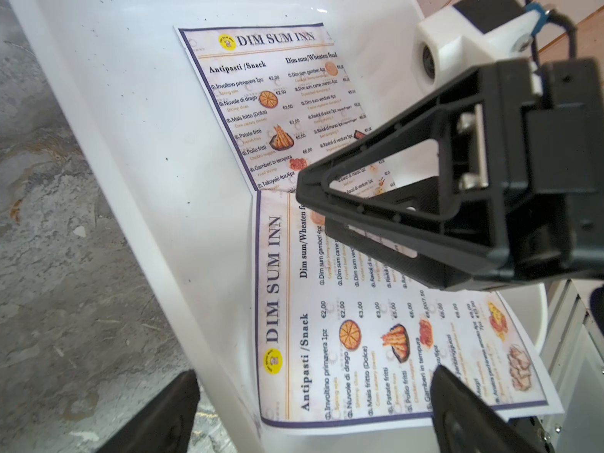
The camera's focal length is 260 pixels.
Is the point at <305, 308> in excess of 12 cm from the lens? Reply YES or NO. YES
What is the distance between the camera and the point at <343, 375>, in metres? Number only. 0.155
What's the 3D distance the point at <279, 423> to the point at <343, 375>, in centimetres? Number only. 4.5
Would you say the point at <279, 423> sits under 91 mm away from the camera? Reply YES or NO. NO
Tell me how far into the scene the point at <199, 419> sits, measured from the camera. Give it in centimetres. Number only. 15.1
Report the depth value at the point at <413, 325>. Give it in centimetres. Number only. 17.1
